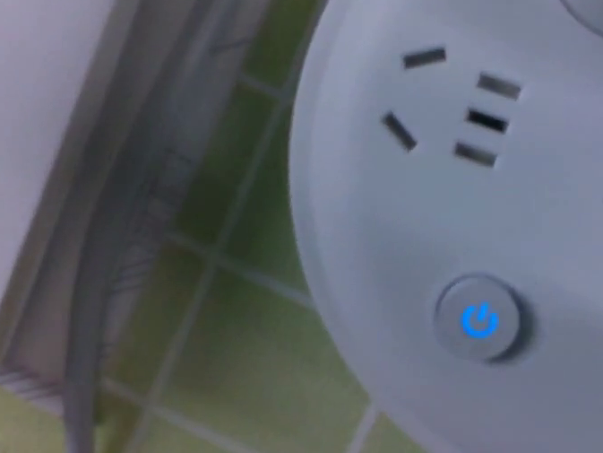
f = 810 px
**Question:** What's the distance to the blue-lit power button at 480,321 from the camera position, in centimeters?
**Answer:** The blue-lit power button at 480,321 sits about 15.3 cm away.

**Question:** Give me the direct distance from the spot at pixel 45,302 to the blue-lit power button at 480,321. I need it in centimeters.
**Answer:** Around 9.6 cm.

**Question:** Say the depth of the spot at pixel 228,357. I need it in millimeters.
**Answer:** About 190 mm.

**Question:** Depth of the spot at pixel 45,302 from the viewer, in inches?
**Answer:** It's roughly 7.3 in from the lens.

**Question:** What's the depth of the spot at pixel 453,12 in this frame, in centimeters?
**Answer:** It's about 14.3 cm away.

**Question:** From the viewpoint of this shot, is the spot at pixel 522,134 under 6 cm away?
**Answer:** No

